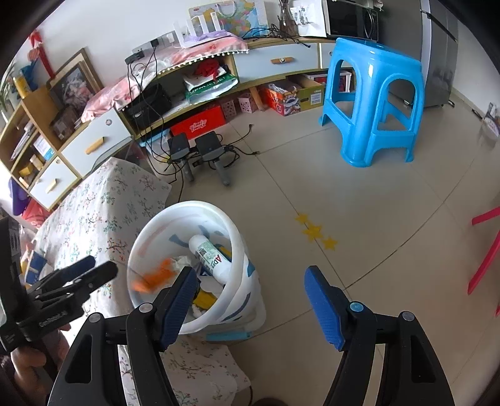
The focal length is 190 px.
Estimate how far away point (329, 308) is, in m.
0.075
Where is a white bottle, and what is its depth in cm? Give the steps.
Pixel: (203, 250)
Edges: (203, 265), (218, 250)
Size in pixels = sqrt((218 - 203)^2 + (265 - 250)^2) = 21 px
True size ≈ 3.5 cm
Depth = focal length * true size / size in pixels = 190 * 3.5 / 21 = 31.7 cm
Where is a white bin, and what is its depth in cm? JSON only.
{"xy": [242, 303], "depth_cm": 26.6}
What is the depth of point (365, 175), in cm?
61.4
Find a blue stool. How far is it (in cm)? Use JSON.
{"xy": [362, 130], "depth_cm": 53.3}
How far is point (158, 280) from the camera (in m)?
0.274
